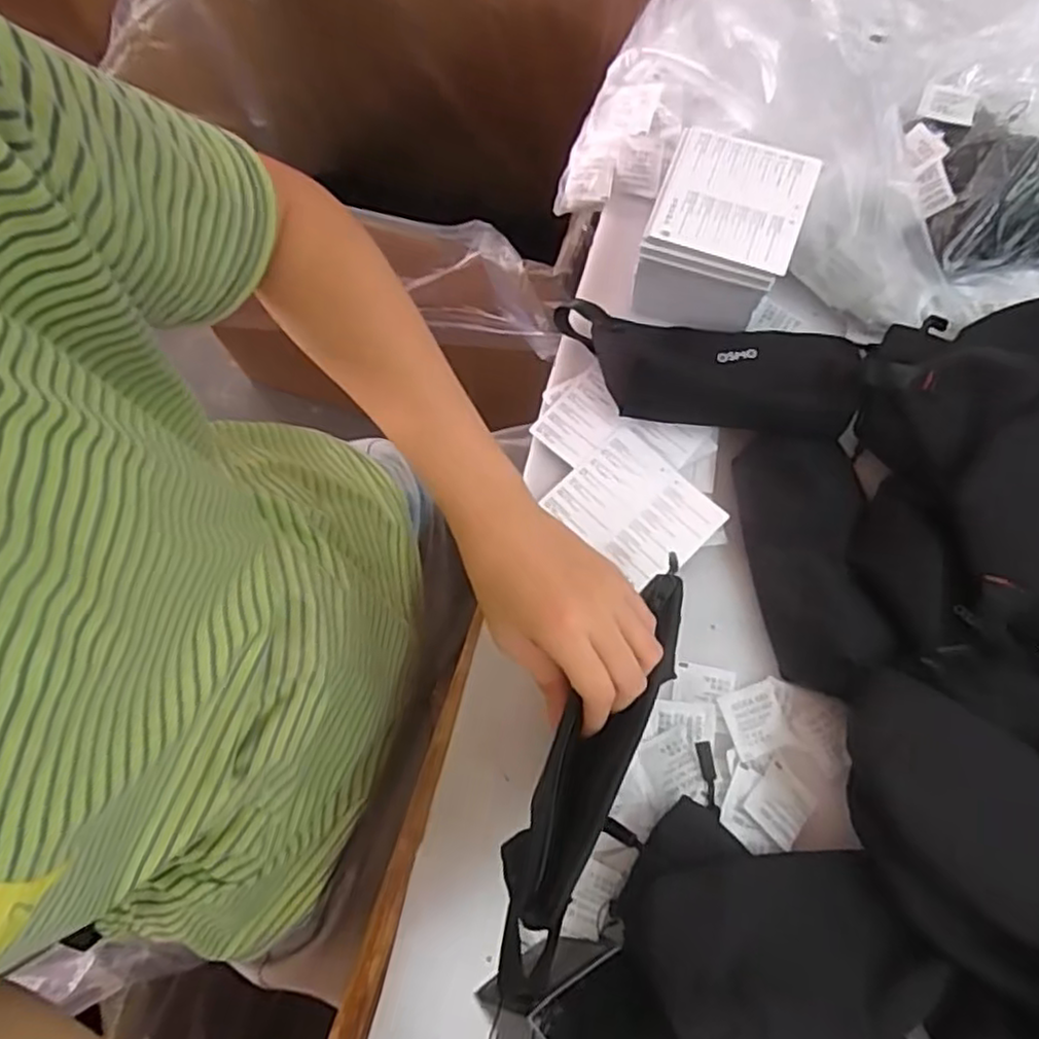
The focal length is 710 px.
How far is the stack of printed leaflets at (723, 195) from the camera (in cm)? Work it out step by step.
Edge pixels: (663, 180), (802, 226)
True size ≈ 10.0 cm
Size in the image = √((802 − 663)² + (226 − 180)²) = 146 px
Distance = focal length × true size ÷ size in the image = 710 × 10.0 ÷ 146 = 48.6 cm
